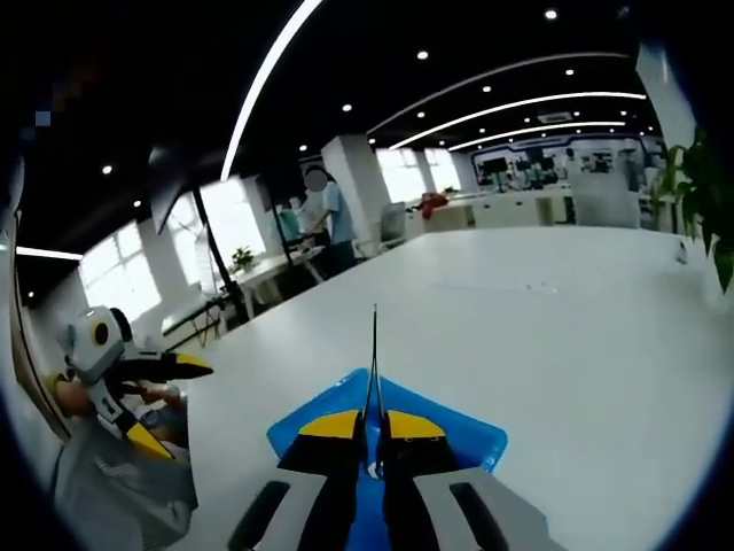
Find the depth of the spot at pixel (548, 390). Measure in metres.

0.18

closest to cam between the spot at pixel (415, 155) and the spot at pixel (502, 238)?

spot at pixel (502, 238)

If I'm looking through this camera, how far away is the spot at pixel (239, 116) in metres?

1.73

What is the distance between the spot at pixel (502, 238) and the spot at pixel (179, 219), measured point to point in metres?

4.47

